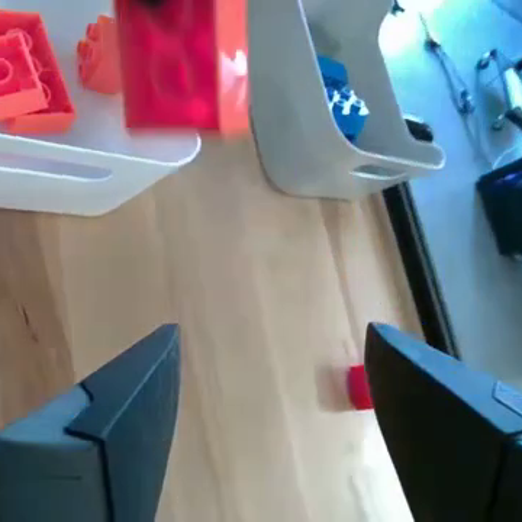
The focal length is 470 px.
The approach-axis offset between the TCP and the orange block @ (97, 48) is 21 cm.
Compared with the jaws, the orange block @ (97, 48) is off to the left.
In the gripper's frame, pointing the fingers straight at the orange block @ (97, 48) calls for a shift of 9 cm left and 8 cm up.
